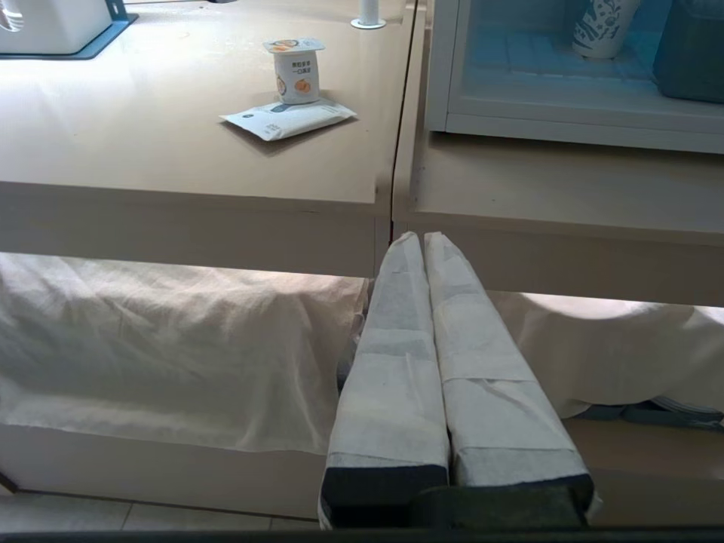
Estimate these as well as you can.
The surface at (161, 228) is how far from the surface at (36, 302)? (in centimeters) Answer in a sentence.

The distance of the surface at (36, 302) from the surface at (161, 228) is about 48.1 centimeters.

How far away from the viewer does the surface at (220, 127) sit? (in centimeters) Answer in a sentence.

The surface at (220, 127) is at a depth of 54.8 centimeters.

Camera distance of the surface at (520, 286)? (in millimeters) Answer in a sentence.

The distance between the lens and the surface at (520, 286) is 485 millimeters.

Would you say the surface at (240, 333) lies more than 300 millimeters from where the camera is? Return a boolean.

True

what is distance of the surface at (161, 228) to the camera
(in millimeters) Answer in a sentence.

The surface at (161, 228) lies at roughly 495 millimeters from the camera.

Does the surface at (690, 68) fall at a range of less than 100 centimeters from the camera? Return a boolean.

True

